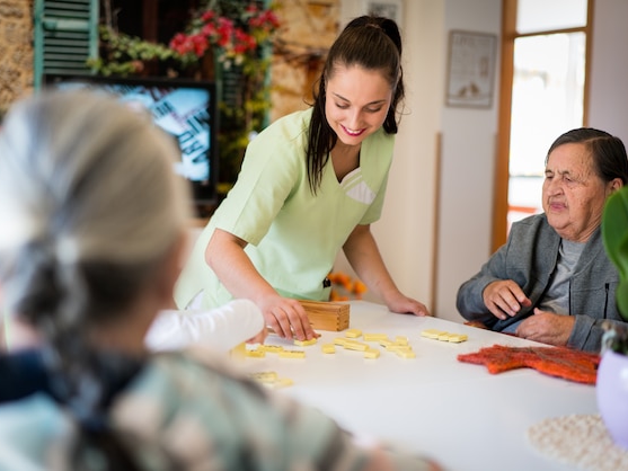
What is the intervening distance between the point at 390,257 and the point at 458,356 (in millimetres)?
4038

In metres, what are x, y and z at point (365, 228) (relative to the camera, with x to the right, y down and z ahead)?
(0.16, -0.02, 2.49)

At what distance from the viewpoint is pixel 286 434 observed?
2.48 feet

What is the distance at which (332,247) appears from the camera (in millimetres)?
2226

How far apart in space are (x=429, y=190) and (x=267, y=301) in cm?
391

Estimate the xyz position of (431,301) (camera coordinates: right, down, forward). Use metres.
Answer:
(0.82, 0.46, 5.66)

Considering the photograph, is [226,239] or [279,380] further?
[226,239]

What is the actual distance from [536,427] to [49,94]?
2.84 ft

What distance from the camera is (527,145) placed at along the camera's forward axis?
807 cm

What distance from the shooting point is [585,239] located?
7.48 feet

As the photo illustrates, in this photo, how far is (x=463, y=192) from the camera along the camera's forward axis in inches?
224

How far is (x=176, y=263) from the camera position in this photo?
738 millimetres

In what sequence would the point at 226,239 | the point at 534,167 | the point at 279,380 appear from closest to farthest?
the point at 279,380
the point at 226,239
the point at 534,167

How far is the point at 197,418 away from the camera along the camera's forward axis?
27.5 inches

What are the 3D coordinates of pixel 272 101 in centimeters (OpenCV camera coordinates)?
(-28, -88, 533)

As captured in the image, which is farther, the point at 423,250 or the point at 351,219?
the point at 423,250

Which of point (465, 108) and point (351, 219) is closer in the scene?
point (351, 219)

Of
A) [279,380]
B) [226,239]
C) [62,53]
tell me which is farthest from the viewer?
[62,53]

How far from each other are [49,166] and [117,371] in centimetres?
18

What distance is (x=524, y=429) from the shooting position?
4.00 ft

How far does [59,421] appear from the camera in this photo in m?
0.66

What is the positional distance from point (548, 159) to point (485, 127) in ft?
11.6

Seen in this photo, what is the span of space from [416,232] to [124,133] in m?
5.03
